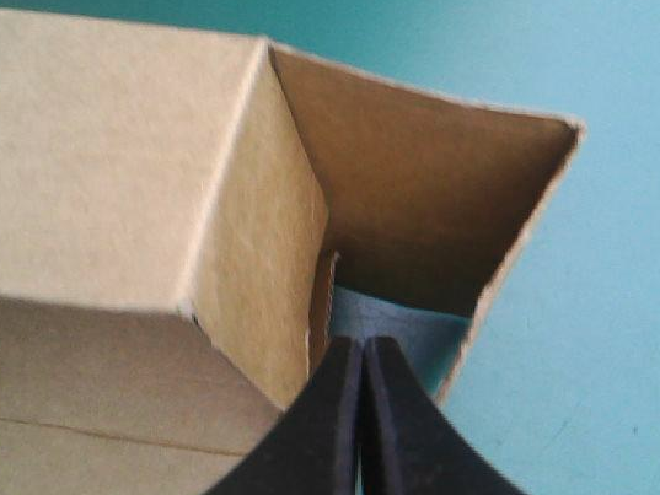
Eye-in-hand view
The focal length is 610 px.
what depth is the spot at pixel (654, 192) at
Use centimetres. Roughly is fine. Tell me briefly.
35 cm or so.
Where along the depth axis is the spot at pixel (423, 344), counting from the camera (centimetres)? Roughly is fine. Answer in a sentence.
The depth is 34 cm.
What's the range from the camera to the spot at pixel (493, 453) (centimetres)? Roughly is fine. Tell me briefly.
Looks like 33 cm.
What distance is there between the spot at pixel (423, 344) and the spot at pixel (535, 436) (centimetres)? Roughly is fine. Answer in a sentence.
My estimate is 8 cm.
